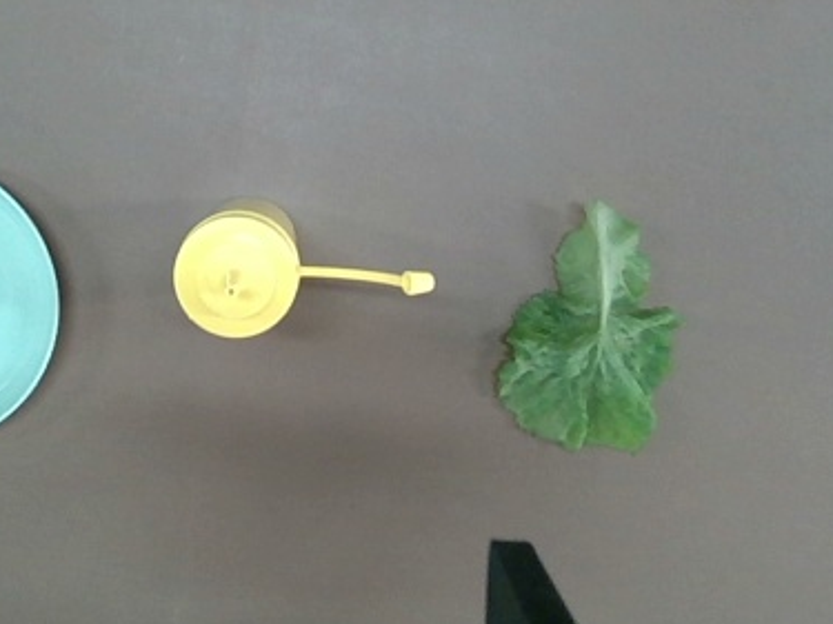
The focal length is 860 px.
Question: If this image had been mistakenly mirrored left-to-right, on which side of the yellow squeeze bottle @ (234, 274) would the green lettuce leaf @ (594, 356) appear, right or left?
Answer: left

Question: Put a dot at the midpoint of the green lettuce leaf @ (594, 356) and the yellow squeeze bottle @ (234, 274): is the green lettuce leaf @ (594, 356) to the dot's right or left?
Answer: right

